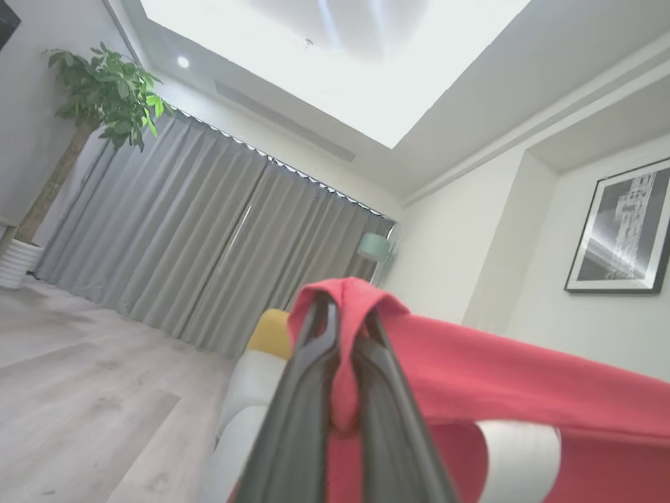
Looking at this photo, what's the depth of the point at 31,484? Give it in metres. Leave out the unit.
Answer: 0.91
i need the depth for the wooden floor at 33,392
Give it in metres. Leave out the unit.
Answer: 1.35
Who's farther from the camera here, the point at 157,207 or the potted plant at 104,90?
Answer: point at 157,207
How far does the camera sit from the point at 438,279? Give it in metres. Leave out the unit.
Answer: 2.30
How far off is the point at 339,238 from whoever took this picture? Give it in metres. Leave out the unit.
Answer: 3.71
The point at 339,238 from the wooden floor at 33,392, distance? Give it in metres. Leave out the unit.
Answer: 2.79
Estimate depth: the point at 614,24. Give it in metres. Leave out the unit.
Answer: 1.43
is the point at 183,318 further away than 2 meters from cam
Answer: Yes
